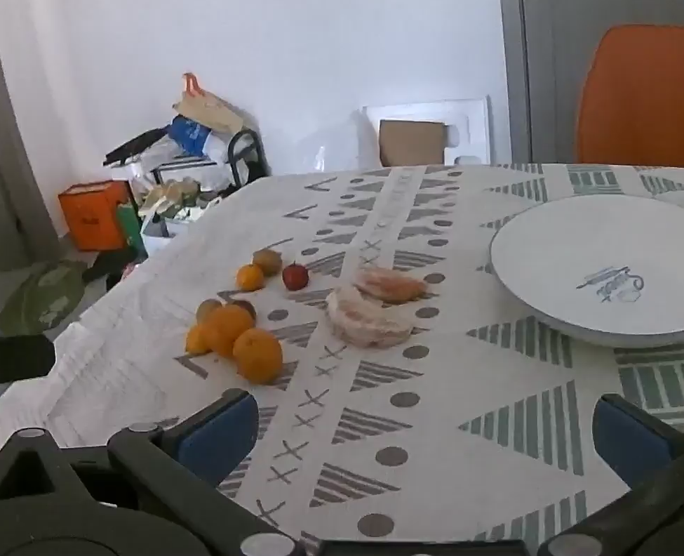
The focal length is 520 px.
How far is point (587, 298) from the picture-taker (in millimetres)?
381

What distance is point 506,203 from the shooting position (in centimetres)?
59.4

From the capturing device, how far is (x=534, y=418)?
31.6cm

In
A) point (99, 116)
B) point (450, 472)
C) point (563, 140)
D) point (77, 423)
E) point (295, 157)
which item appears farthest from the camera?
point (99, 116)

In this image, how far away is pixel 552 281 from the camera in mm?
409

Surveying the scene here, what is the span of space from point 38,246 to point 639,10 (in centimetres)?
302.5

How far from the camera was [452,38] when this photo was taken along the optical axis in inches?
64.78

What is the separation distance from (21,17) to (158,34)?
976 millimetres

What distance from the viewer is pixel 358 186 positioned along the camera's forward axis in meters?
0.680

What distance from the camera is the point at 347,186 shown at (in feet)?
2.242

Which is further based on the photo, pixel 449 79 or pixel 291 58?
pixel 291 58

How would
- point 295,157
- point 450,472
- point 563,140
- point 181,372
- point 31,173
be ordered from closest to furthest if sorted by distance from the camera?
1. point 450,472
2. point 181,372
3. point 563,140
4. point 295,157
5. point 31,173

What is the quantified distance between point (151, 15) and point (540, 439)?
224.1 cm

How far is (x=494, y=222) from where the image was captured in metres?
0.554

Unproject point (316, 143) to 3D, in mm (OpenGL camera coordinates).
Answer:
(-108, 518, -1991)

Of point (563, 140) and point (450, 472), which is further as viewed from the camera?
point (563, 140)

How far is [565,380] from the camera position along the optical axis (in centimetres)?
33.8

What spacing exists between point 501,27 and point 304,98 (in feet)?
2.555

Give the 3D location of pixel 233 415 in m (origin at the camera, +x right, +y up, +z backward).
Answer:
(-0.026, -0.032, -0.119)

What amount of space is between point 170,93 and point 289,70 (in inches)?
22.64

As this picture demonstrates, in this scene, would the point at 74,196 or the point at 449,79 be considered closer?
the point at 449,79

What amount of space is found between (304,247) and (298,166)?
1.571m

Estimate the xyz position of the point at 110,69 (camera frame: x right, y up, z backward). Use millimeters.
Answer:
(-1092, 933, -2107)
